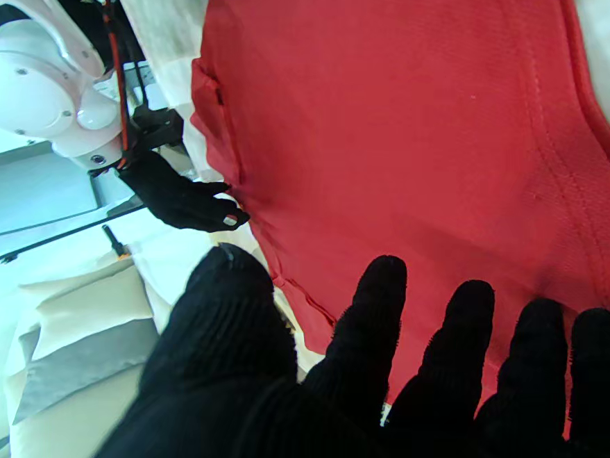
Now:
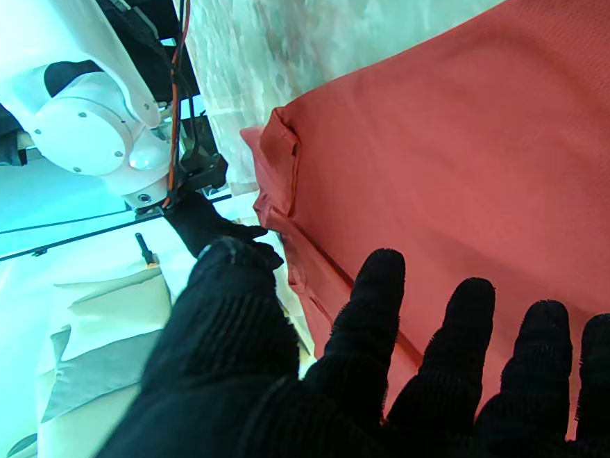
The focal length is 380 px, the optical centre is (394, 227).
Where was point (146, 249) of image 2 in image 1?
[115, 241]
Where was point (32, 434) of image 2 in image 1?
[4, 437]
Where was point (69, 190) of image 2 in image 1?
[36, 193]
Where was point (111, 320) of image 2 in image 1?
[82, 315]
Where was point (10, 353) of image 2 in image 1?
out of view
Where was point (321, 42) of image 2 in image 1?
out of view
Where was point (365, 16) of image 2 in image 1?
out of view
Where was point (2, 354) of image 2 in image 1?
out of view
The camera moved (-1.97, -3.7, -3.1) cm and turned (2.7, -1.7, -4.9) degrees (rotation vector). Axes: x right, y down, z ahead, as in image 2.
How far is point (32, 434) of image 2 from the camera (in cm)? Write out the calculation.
Same point in image 1: (4, 437)
Lens distortion: too large to triangulate
Estimated depth ≈ 57.7 cm
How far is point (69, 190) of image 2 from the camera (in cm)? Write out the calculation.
Same point in image 1: (36, 193)
Lens distortion: too large to triangulate
Estimated depth ≈ 195.3 cm
